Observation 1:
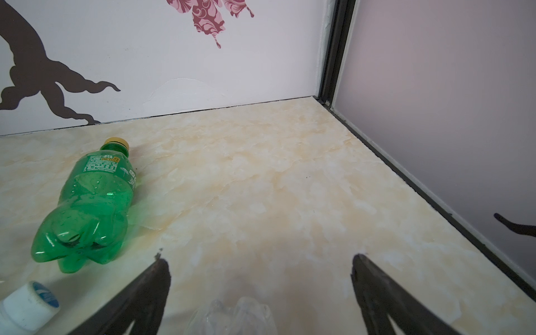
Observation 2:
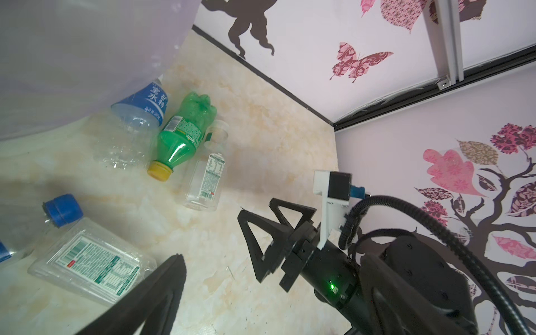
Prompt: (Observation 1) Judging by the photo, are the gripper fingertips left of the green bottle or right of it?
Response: right

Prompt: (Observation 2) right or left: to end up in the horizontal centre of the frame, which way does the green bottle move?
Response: right

